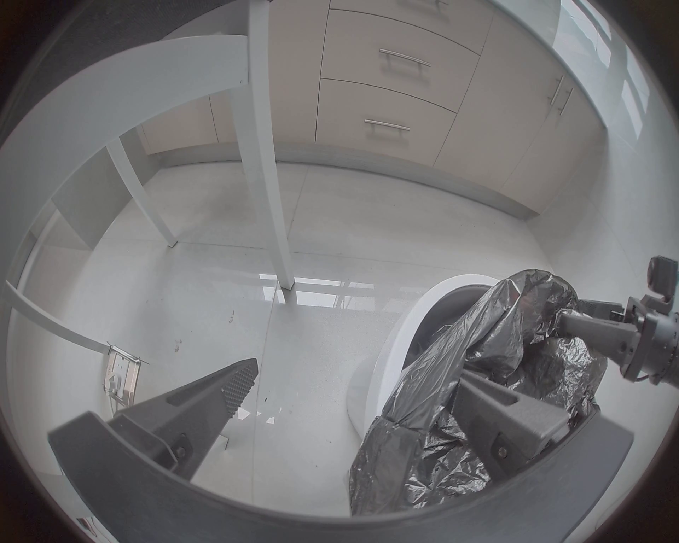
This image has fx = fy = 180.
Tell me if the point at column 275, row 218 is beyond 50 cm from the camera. Nope
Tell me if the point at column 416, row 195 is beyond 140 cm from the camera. Nope
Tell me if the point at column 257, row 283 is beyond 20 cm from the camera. Yep
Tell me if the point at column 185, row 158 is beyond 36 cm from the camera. Yep
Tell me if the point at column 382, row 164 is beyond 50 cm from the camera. Yep
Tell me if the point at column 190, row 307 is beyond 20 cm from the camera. Yep
